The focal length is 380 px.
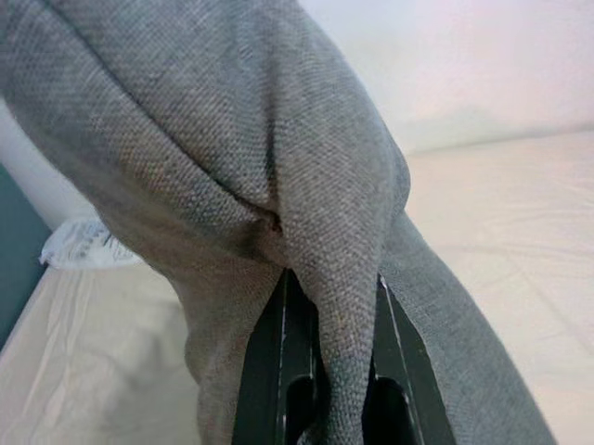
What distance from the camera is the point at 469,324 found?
12.1 cm

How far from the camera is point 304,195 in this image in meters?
0.07

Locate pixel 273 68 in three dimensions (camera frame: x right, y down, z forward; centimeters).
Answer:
(-0.5, -3.0, 7.4)

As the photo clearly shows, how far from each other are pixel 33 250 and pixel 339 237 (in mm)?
960

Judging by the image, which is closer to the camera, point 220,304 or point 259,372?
point 259,372

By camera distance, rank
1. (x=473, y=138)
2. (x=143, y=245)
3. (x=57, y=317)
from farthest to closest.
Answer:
(x=473, y=138) → (x=57, y=317) → (x=143, y=245)

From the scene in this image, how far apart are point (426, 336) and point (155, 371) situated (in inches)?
22.64

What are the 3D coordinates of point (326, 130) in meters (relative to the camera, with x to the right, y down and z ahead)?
(0.005, -0.017, 0.073)

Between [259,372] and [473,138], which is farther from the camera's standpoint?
[473,138]

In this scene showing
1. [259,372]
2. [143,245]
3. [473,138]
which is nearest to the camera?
[259,372]

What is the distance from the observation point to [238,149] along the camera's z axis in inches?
2.72

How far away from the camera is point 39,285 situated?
79.4cm

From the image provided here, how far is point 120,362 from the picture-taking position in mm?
606

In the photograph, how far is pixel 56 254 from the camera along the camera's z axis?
0.84m

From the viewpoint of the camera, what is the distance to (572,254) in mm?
605

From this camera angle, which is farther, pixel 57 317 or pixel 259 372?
pixel 57 317

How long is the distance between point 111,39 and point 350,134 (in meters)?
0.05

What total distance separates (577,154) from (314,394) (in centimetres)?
100.8

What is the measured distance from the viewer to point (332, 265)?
66mm

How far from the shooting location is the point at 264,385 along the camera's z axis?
60mm

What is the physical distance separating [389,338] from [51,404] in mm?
689

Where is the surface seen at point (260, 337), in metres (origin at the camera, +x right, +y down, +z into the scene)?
(-0.007, 0.021, 0.068)

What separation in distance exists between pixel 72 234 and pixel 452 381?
0.97 metres
